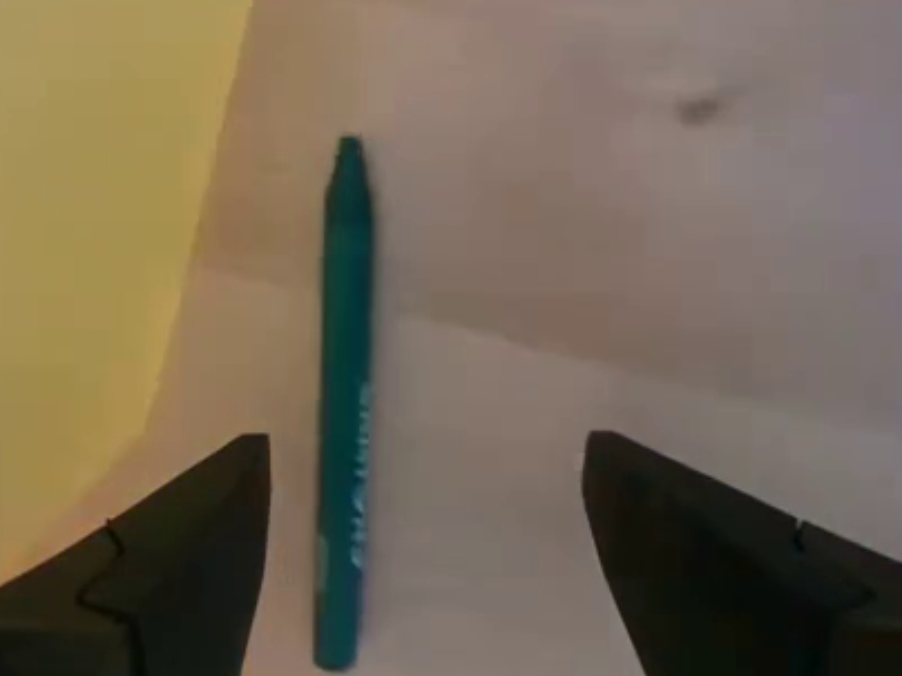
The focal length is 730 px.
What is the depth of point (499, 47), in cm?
10.7
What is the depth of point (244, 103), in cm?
11.5
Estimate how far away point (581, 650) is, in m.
0.121
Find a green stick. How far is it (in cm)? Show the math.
Location: (342, 402)
Edge pixels: (339, 670), (351, 137)
Span in the image = sqrt((351 - 339)^2 + (670 - 137)^2) = 533 px
Real span ≈ 9.1 cm
Depth = focal length * real span / span in the image = 730 * 9.1 / 533 = 12.5 cm
